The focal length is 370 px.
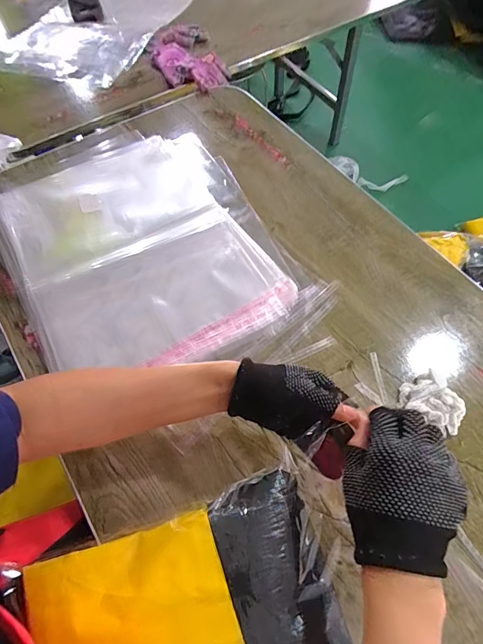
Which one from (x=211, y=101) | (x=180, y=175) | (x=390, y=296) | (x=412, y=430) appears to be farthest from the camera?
(x=211, y=101)

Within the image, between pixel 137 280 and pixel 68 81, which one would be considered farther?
pixel 68 81

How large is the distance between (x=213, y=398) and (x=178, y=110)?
686mm

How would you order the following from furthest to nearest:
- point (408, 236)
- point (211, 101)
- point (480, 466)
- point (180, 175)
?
point (211, 101)
point (180, 175)
point (408, 236)
point (480, 466)

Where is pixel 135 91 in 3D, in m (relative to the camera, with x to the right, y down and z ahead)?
(-0.228, -0.500, 0.823)

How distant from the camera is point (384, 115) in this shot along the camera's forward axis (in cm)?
132.1

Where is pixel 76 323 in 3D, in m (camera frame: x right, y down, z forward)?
(-0.240, 0.002, 0.547)

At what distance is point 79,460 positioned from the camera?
1.449ft

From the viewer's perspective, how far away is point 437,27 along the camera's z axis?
1.627 m

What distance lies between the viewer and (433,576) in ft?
0.823

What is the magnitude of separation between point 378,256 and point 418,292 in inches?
3.31

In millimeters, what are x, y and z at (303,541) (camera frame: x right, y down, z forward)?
(55, 195, 327)

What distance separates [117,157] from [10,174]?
20.4 centimetres

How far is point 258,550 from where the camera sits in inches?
12.62

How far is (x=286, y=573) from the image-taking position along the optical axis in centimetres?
31.0

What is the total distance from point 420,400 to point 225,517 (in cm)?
26.7

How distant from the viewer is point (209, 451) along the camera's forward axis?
0.440m

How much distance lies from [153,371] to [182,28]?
885mm

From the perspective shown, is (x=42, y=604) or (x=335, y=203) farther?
(x=335, y=203)

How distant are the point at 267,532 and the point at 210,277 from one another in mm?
350

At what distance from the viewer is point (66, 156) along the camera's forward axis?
73.7cm

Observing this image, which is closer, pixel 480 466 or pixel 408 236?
pixel 480 466

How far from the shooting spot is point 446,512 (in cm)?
26.0
